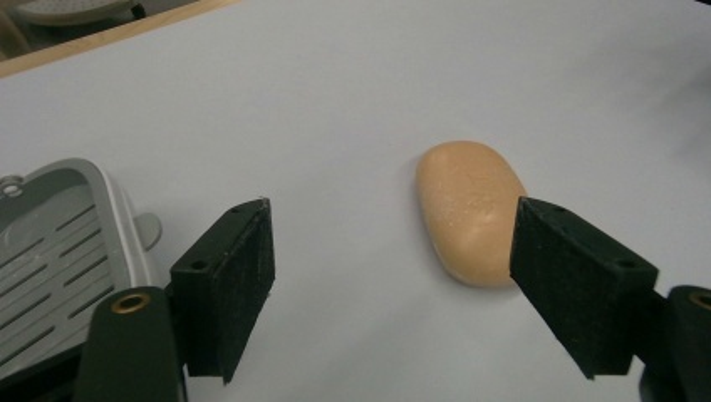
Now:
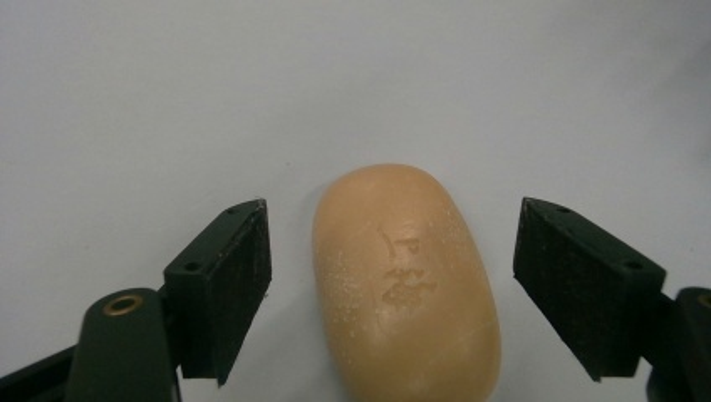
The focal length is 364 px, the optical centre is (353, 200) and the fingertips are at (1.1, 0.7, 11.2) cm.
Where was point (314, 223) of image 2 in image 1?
[413, 186]
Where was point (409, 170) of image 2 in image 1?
[477, 145]
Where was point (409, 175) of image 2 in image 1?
[478, 147]
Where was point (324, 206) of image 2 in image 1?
[420, 172]
